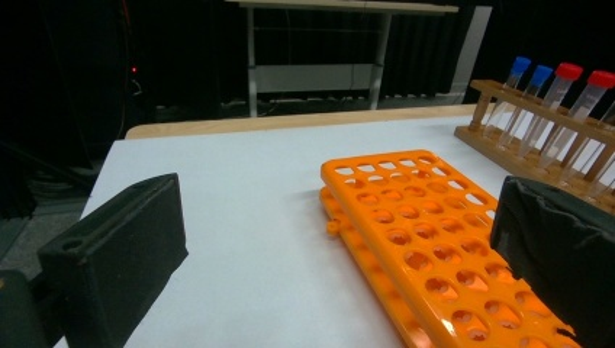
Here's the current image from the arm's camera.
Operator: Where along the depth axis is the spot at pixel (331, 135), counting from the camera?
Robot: 46.0 centimetres.
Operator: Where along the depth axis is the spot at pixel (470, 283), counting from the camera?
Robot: 18.9 centimetres.
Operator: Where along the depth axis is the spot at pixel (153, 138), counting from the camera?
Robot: 42.1 centimetres.
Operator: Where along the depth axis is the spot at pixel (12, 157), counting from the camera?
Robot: 111.2 centimetres.
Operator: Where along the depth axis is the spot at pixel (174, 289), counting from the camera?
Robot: 22.5 centimetres.
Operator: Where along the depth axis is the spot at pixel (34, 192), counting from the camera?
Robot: 133.2 centimetres.
